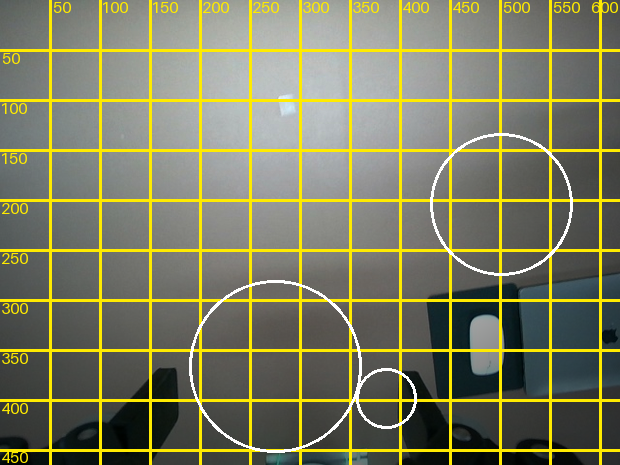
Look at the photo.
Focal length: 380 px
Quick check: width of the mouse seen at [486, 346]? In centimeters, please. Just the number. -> 6.1
